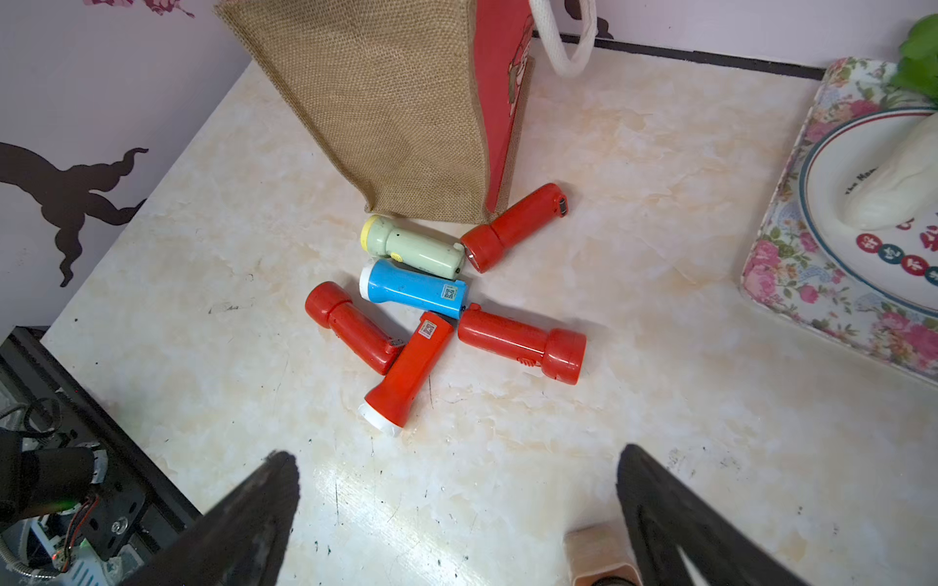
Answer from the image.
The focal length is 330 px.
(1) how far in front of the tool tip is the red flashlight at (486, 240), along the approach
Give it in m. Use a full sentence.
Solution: The approach depth from the fingertips to the red flashlight at (486, 240) is about 0.267 metres.
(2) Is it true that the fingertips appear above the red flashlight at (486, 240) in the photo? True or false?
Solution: False.
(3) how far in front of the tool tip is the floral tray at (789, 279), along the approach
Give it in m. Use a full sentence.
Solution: The approach depth from the fingertips to the floral tray at (789, 279) is about 0.218 metres.
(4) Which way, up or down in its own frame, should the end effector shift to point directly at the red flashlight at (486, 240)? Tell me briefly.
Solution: Move the gripper down.
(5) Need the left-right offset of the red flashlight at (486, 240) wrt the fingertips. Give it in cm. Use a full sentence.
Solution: Centering the tool tip on the red flashlight at (486, 240) calls for a sideways translation of 2.8 centimetres to the right.
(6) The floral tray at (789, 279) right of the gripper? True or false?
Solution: true
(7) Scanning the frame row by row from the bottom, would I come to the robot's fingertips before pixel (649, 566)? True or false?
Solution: False.
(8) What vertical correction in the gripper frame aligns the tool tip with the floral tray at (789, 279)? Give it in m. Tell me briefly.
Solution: The gripper should go 0.049 metres down.
